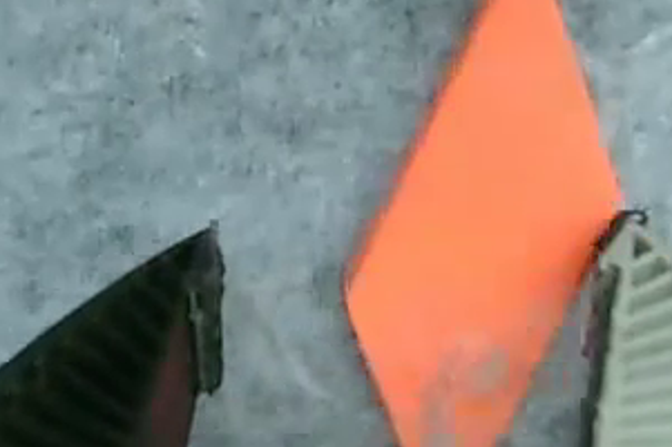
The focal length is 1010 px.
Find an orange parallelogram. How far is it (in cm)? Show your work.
Position in the image: (463, 280)
Edge pixels: (395, 188), (579, 279)
Size in the image = √((579 − 395)² + (279 − 188)²) = 205 px
Real size ≈ 2.5 cm
Depth = focal length × real size ÷ size in the image = 1010 × 2.5 ÷ 205 = 12.3 cm
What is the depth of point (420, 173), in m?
0.120
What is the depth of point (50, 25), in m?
0.126
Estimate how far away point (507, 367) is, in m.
0.124
